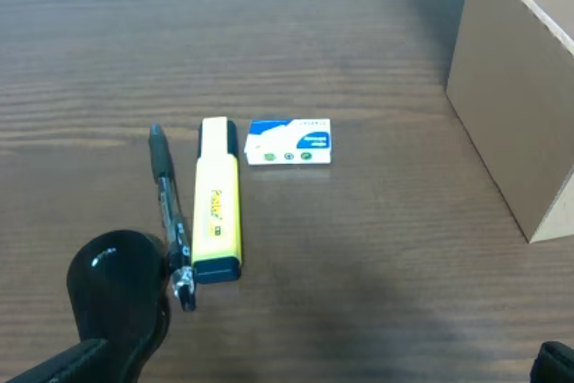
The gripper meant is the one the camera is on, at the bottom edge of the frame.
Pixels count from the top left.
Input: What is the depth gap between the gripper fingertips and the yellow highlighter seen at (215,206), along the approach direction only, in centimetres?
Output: 15.3
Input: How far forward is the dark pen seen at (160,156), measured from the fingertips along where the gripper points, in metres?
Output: 0.196
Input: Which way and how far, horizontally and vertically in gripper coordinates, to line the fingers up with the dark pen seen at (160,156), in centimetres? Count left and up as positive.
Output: [10.0, -2.4]
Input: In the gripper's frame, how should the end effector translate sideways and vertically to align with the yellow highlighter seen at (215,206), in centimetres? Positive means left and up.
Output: [5.7, -3.7]
